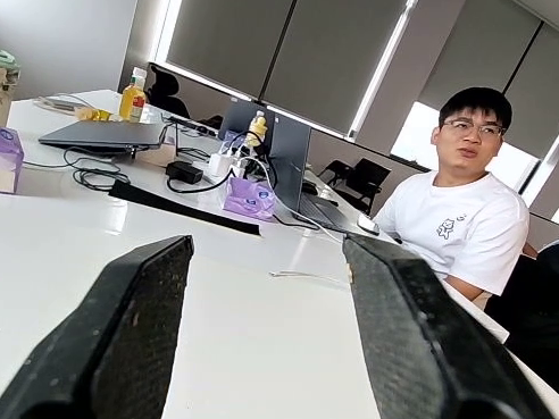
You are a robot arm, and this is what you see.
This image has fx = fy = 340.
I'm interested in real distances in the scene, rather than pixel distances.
point-to-point distance point (295, 210)–point (11, 278) - 64 centimeters
point (408, 311) depth from viewpoint - 6 centimeters
estimated depth of point (458, 197) - 108 centimeters
point (295, 210) depth value - 88 centimeters
depth reading for point (258, 207) - 76 centimeters
estimated depth of point (490, 149) - 102 centimeters
range point (426, 228) to point (490, 149) - 28 centimeters
Euclidean point (408, 311)–point (258, 207) - 70 centimeters
